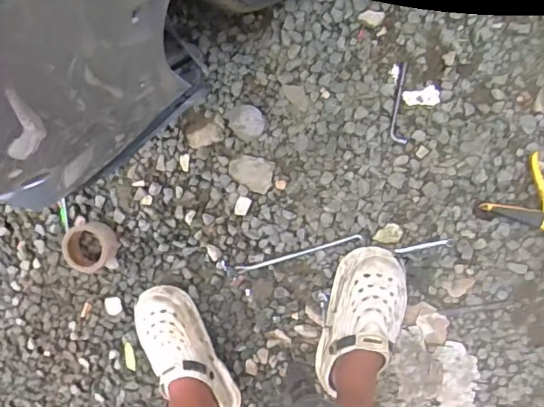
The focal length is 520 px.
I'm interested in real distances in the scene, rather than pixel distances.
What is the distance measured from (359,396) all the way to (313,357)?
17.9 cm

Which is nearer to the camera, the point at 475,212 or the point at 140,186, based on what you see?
the point at 475,212

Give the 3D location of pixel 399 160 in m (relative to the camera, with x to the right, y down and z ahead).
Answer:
(0.231, -0.078, 0.931)

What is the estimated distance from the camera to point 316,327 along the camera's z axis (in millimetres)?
995

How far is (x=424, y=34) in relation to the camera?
2.919 feet

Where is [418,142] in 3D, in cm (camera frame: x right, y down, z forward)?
(26.1, -10.9, 91.9)

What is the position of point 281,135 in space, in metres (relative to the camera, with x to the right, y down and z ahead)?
(0.017, -0.128, 0.960)

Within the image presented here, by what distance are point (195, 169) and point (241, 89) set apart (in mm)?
177

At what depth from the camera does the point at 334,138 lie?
0.945 metres

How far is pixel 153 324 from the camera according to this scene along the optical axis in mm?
969

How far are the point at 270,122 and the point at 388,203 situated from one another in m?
0.266

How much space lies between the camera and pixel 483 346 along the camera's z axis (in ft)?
3.133

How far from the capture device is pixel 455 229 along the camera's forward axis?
932 mm

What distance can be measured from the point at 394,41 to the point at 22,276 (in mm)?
871

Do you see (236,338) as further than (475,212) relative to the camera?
Yes

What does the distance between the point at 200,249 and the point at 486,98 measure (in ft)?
1.941

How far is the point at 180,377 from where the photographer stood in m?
0.932

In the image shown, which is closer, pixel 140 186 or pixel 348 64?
pixel 348 64

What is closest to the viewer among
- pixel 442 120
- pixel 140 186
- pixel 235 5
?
pixel 235 5

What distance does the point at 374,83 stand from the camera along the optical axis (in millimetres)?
919

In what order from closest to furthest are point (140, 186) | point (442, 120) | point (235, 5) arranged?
point (235, 5) < point (442, 120) < point (140, 186)

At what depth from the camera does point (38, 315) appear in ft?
3.532

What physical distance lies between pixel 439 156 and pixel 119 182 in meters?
0.609
